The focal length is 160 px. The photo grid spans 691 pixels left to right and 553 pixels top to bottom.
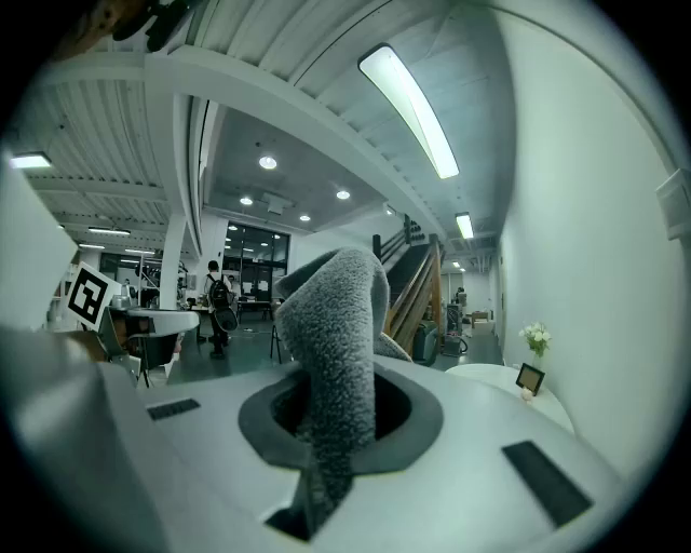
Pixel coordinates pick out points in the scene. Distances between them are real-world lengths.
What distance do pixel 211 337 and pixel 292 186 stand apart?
206.24 inches

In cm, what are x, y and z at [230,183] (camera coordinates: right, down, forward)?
(-408.4, -324.7, 466.8)

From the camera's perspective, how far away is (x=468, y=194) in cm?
187.5

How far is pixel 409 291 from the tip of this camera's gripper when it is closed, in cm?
201.2

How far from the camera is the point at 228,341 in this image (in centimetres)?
309.1

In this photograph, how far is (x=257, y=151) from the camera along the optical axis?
3.604 metres

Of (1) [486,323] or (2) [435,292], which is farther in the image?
(1) [486,323]

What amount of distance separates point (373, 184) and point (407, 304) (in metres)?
1.414

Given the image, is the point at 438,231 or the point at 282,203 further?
the point at 282,203

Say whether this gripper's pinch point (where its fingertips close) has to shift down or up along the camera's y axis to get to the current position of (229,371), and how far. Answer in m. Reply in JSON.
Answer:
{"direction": "down", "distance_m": 1.406}

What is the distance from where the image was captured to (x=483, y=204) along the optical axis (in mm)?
2029

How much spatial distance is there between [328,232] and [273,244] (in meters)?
5.623

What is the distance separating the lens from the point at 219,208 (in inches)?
226.04

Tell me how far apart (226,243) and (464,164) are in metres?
8.121

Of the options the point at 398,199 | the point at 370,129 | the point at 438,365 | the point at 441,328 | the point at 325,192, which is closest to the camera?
the point at 370,129

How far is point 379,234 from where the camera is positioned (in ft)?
13.582

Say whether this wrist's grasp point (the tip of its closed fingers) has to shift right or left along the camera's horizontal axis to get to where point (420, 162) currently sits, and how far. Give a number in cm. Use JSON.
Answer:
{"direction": "right", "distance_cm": 82.3}

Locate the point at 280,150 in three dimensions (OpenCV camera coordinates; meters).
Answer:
(-1.777, -3.384, 3.672)

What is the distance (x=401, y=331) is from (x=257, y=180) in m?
6.140

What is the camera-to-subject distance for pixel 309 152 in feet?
12.487

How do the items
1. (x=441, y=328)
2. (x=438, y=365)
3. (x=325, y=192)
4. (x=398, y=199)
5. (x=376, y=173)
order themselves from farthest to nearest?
(x=325, y=192)
(x=441, y=328)
(x=438, y=365)
(x=398, y=199)
(x=376, y=173)

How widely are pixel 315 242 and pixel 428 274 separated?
2.029 metres

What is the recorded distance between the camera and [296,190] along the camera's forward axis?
18.064ft

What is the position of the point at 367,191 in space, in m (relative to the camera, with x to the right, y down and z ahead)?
(0.827, -3.017, 5.577)

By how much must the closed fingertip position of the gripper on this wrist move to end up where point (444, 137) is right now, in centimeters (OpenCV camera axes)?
(66.9, -96.3, 68.9)

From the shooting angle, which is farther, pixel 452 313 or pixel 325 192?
pixel 325 192

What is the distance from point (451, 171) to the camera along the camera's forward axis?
43.27 inches
